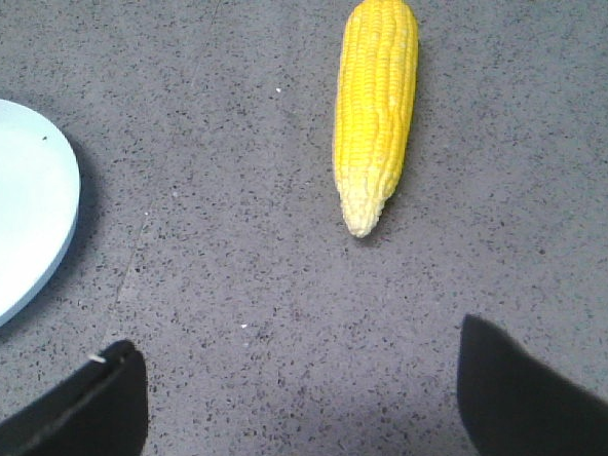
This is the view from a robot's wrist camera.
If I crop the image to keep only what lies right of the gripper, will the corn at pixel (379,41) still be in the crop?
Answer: Yes.
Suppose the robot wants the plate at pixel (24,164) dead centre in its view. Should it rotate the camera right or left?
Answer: Left.
